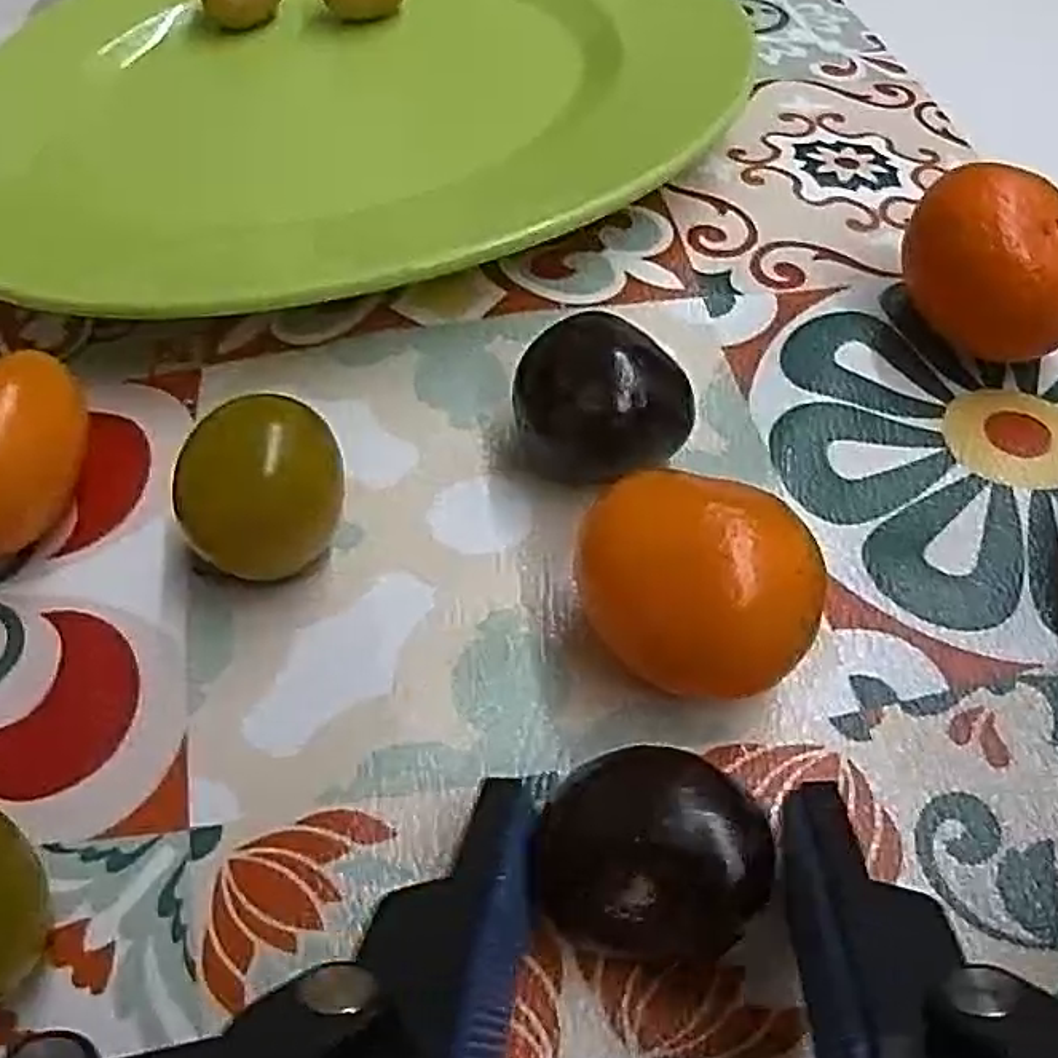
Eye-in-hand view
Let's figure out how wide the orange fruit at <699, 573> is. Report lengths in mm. 33 mm.
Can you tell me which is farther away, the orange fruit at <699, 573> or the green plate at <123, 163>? The green plate.
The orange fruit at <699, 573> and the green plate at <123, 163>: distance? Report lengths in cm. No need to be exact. 18 cm.
